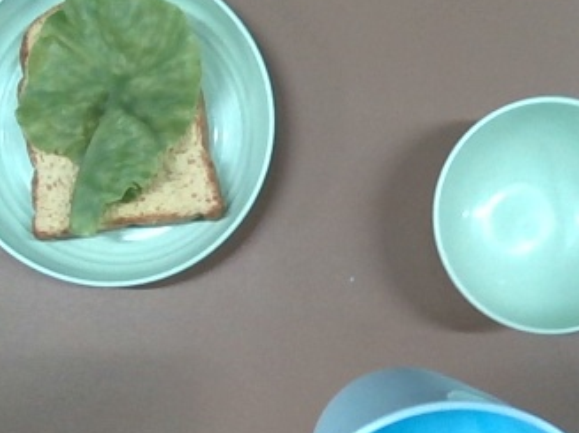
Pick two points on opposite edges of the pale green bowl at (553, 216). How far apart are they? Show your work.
Real span ≈ 13.5 cm
Opposite edges: (551, 98), (551, 333)
Span in the image = 333 - 98 = 235 px
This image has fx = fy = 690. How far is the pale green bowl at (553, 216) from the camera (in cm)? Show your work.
Distance = focal length · real span / span in the image = 690 · 13.5 / 235 = 39.6 cm
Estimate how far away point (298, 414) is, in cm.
44.2
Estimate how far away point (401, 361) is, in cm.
44.3
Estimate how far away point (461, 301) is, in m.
0.443
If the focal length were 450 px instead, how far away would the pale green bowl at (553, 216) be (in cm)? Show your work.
Distance = focal length · real span / span in the image = 450 · 13.5 / 235 = 25.9 cm
